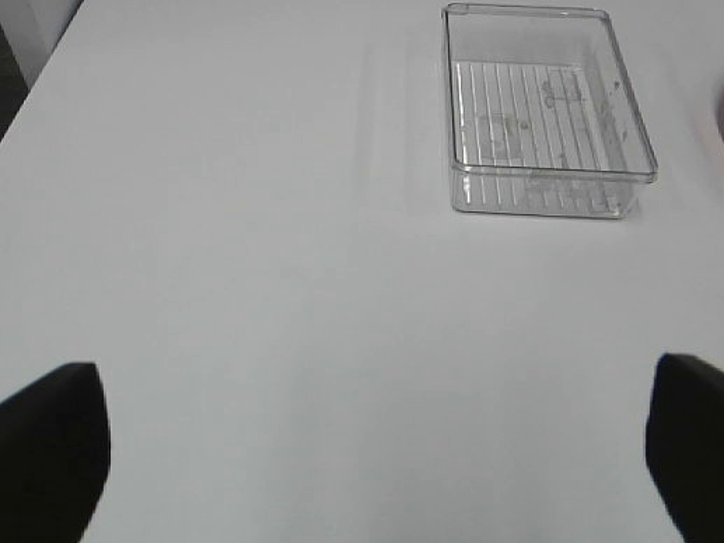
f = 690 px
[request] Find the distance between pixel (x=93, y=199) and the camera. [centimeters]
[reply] 47.1
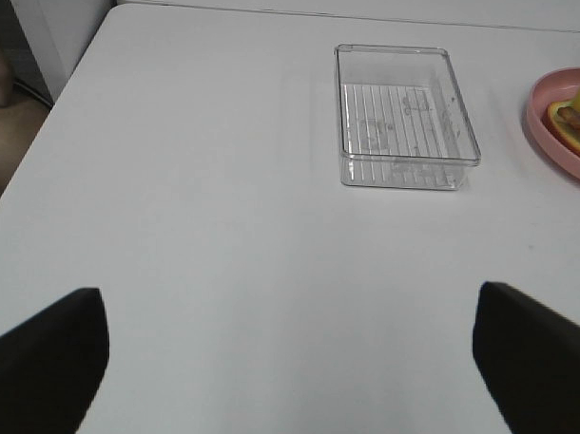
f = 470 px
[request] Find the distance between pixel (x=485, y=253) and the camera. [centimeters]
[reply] 43.7
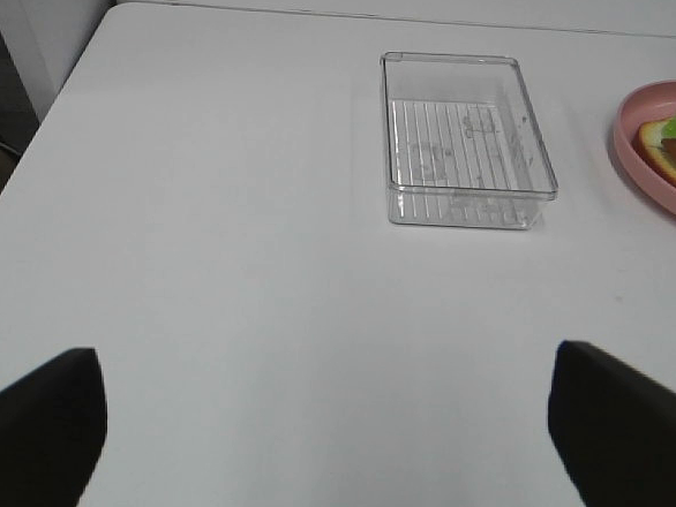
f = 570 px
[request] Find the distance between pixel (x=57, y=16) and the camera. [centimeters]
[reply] 55.4
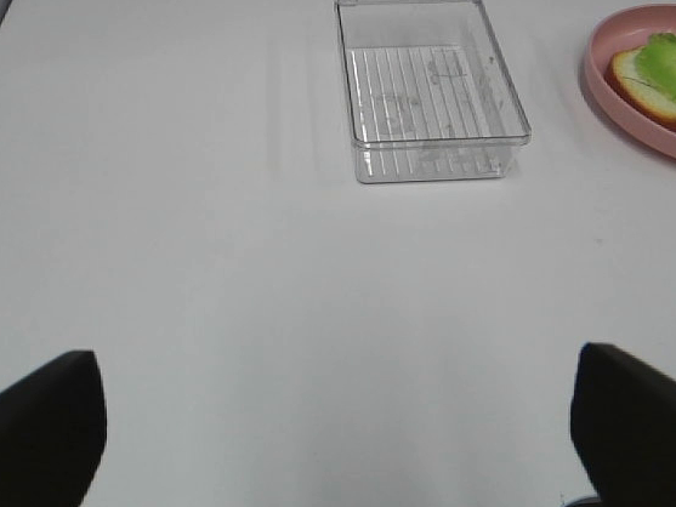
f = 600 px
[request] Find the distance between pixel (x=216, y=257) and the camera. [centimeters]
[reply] 42.3
